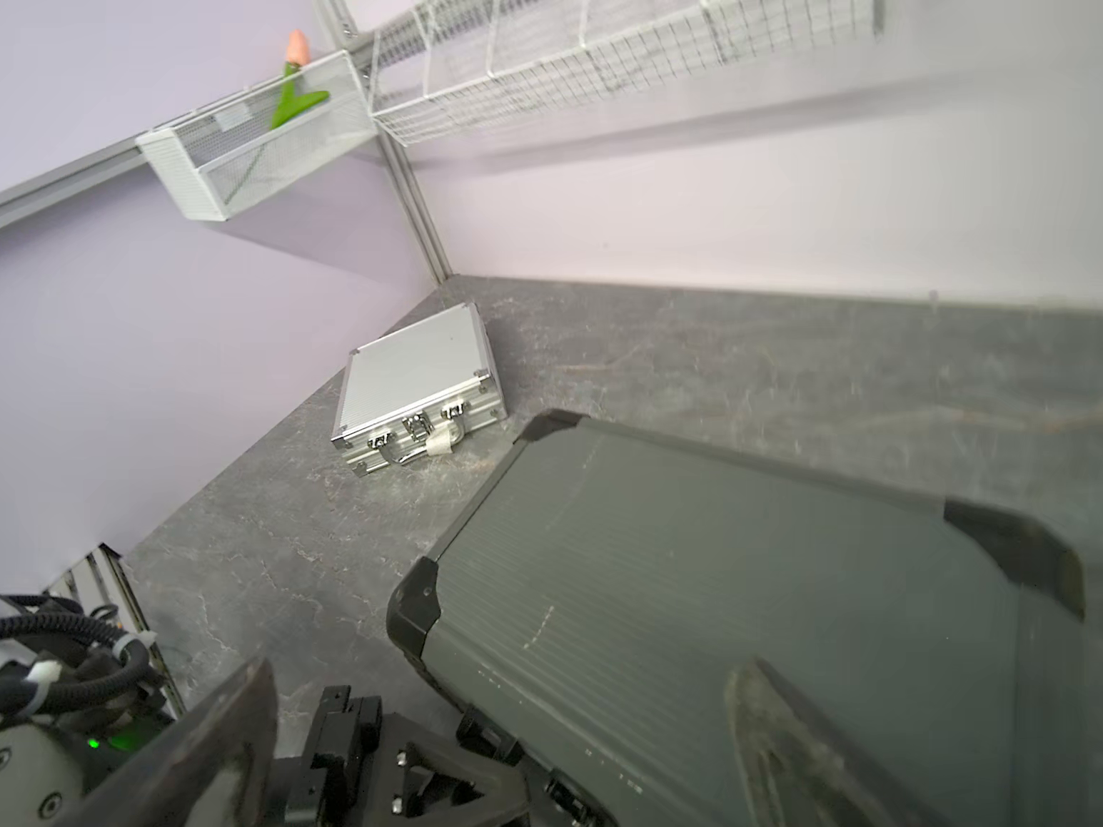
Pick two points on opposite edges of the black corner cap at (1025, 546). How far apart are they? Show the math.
Real span ~ 2.9 cm
Edge pixels: (1003, 573), (1043, 526)
Span in pixels = sqrt((1043 - 1003)**2 + (573 - 526)**2) = 62 px
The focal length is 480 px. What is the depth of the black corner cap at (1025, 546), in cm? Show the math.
Depth = focal length * real span / span in pixels = 480 * 2.9 / 62 = 22.5 cm
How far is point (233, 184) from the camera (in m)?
0.605
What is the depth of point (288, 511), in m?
0.603
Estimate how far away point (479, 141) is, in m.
0.766
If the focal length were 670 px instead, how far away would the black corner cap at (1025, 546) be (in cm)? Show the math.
Depth = focal length * real span / span in pixels = 670 * 2.9 / 62 = 31.3 cm
